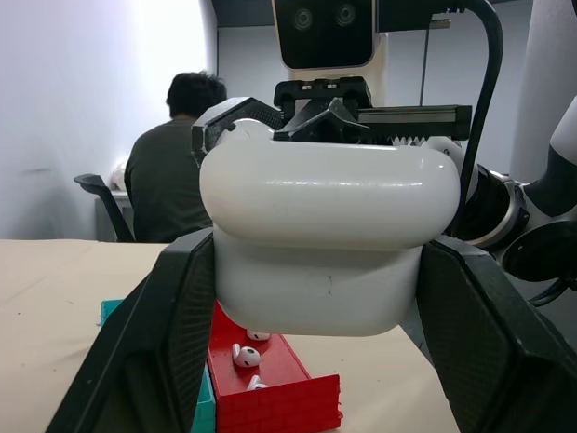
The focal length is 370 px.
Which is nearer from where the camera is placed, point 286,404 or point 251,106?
point 251,106

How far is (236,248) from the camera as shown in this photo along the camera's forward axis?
8.6 cm

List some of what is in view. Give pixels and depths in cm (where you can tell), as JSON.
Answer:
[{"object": "white case", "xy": [330, 239], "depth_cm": 7.8}, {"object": "red tray", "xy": [274, 387], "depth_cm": 22.4}, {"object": "teal tray", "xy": [109, 308]}]

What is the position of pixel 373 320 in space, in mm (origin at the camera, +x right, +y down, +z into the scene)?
(20, 25, 87)

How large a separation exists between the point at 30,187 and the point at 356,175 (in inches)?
43.42

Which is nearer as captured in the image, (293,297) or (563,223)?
(293,297)

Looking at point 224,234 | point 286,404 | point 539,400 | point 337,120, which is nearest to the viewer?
point 539,400

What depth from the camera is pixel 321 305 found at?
0.087 metres

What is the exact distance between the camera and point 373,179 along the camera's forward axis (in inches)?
2.92

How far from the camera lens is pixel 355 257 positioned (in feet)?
0.277

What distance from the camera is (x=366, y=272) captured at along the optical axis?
0.279 feet

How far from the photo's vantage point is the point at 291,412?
23.1cm

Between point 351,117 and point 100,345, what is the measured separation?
0.371ft

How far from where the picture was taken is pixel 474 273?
0.070m

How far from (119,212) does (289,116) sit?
3.451 ft

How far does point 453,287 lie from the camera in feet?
0.245

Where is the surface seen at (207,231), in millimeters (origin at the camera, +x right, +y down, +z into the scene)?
(-21, 4, 94)

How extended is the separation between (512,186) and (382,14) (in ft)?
0.608
